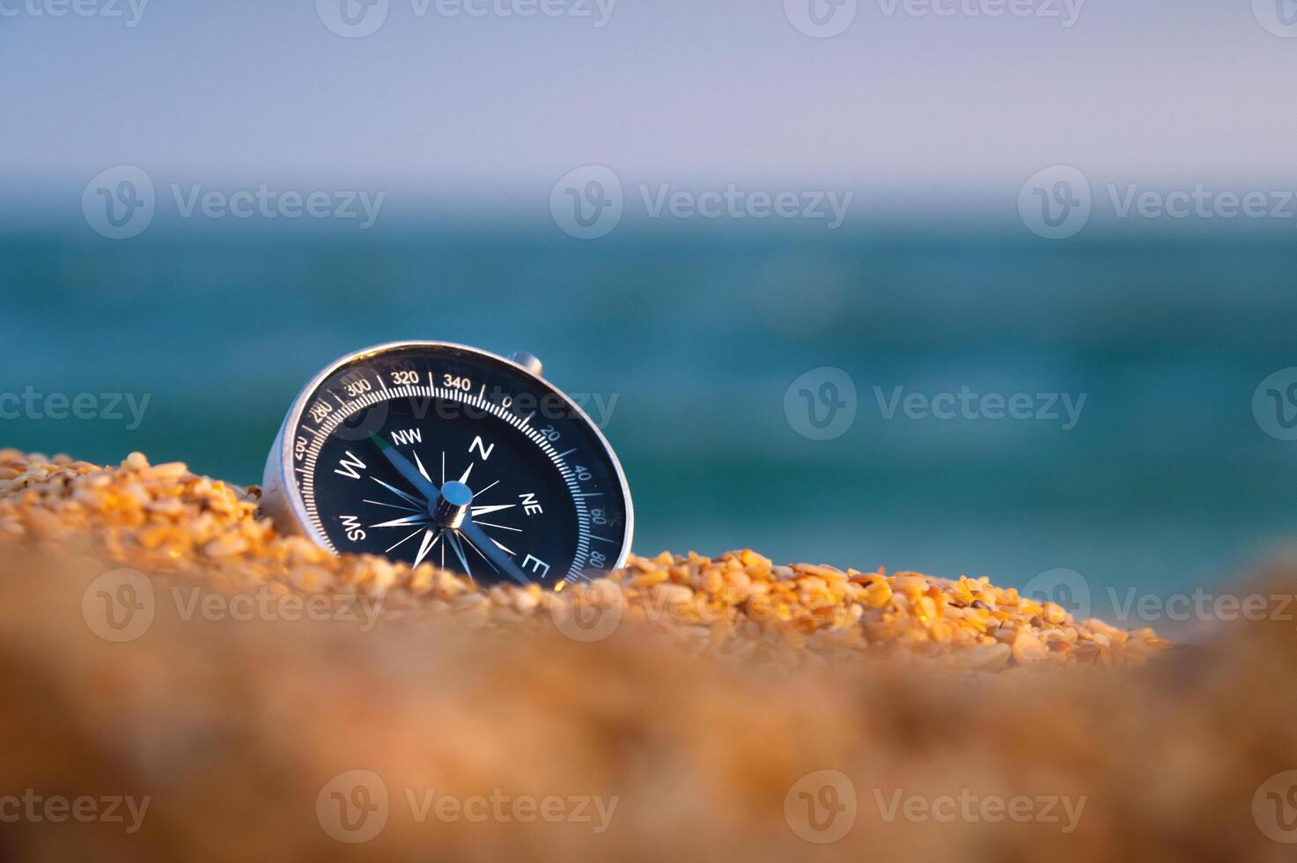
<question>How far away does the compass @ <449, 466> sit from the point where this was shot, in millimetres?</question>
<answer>It's 248 mm away.</answer>
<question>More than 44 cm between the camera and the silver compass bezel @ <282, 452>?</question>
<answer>Nope.</answer>
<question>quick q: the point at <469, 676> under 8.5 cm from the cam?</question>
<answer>Nope.</answer>
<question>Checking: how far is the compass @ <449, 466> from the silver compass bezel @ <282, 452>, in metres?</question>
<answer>Just about 0.025 m.</answer>
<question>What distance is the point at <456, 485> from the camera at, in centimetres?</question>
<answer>It's 24.3 cm away.</answer>
